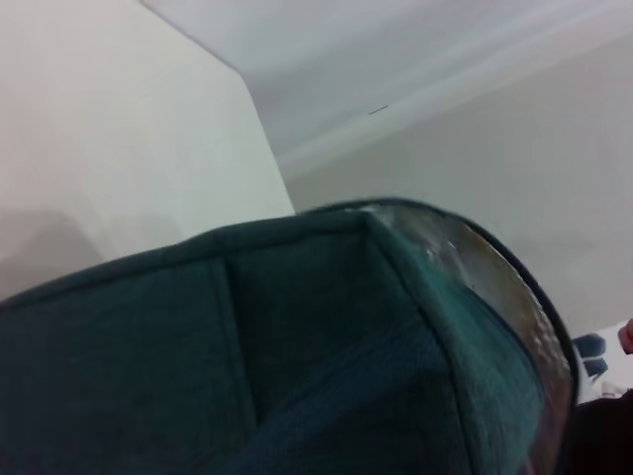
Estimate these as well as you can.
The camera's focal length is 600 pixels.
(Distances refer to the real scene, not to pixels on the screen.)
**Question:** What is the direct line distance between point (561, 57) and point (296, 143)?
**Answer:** About 62 centimeters apart.

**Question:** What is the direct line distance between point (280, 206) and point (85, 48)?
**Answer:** About 36 centimeters apart.

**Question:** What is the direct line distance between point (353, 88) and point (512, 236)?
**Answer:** About 68 centimeters apart.

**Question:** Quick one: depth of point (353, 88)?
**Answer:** It's roughly 101 centimeters from the lens.

